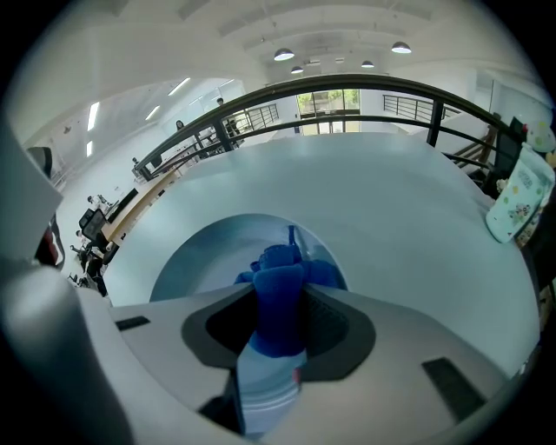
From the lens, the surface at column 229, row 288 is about 0.081 m away.
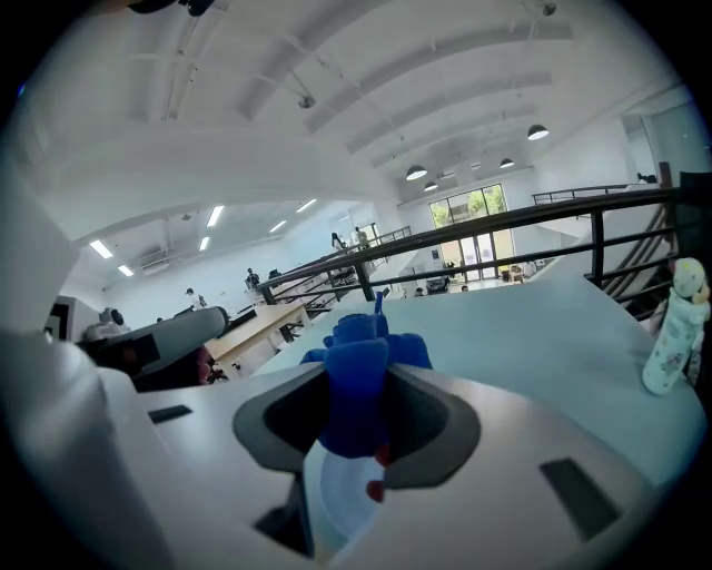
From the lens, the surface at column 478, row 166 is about 4.438 m away.
